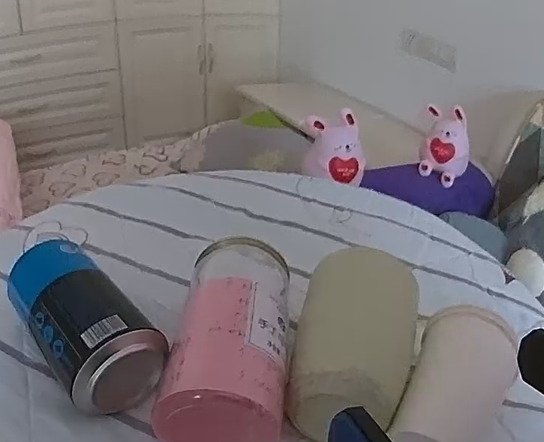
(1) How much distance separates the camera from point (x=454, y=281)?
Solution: 15.8 inches
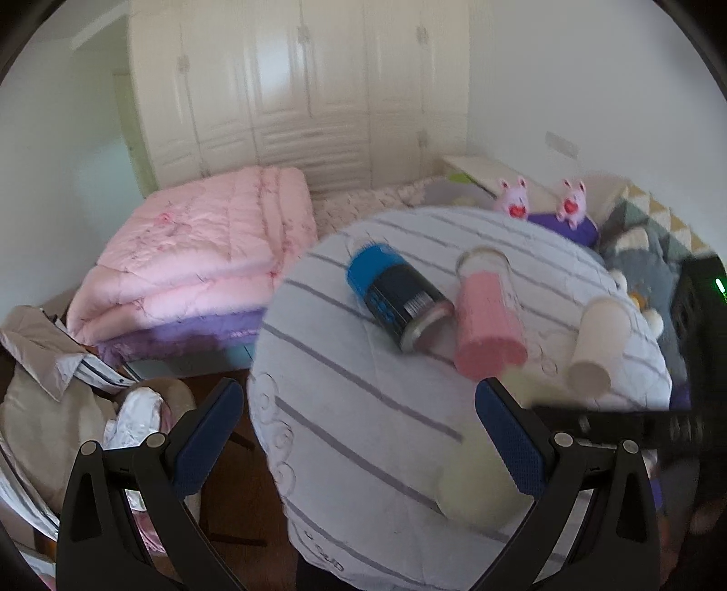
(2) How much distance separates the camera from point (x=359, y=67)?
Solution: 53.8 inches
